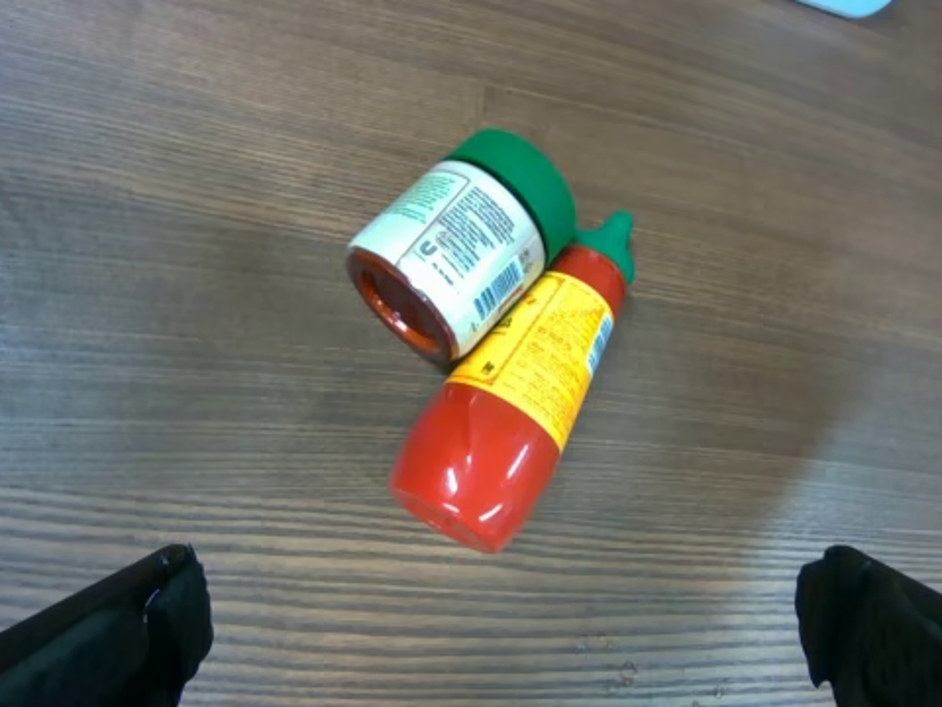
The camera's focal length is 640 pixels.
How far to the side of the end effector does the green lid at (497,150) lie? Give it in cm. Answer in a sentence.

To be in line with the green lid at (497,150), the fingertips should slide 0.6 cm left.

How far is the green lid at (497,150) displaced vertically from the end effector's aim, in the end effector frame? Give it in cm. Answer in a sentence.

In gripper coordinates, the vertical delta from the gripper's pointing axis to the green lid at (497,150) is 3.2 cm up.

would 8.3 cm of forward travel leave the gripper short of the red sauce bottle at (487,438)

Yes.

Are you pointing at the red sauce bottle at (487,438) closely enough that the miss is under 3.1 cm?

No.

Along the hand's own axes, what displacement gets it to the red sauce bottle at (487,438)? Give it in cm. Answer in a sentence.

Measured from the fingertips in the tool frame, the red sauce bottle at (487,438) lies 0.9 cm left, 6.4 cm down and 13.5 cm forward.

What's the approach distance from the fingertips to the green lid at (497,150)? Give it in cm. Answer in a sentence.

The axial distance from the jaws to the green lid at (497,150) is 20.5 cm.

